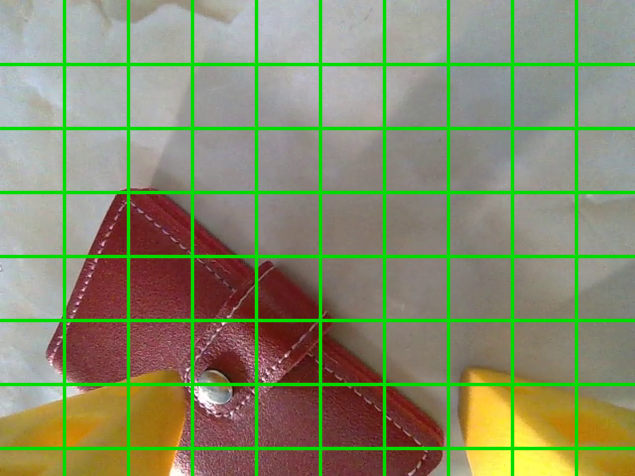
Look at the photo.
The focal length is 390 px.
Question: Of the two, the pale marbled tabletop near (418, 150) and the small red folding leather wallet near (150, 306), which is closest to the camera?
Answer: pale marbled tabletop

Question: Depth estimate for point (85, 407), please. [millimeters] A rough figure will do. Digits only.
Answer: 72

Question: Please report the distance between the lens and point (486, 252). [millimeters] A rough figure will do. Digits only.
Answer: 81

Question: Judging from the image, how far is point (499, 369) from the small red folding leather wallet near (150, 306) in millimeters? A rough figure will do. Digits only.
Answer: 90

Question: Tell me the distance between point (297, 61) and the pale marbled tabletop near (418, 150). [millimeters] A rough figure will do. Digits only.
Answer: 32

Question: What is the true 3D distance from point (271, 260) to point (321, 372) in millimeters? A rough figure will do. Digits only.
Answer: 31

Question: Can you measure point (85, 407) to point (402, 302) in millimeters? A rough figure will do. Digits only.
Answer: 68

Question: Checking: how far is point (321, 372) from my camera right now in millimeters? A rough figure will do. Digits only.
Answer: 96

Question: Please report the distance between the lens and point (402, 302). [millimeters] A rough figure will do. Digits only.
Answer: 91

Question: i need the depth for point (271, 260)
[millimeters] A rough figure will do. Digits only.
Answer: 101

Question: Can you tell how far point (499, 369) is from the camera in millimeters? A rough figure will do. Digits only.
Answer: 88

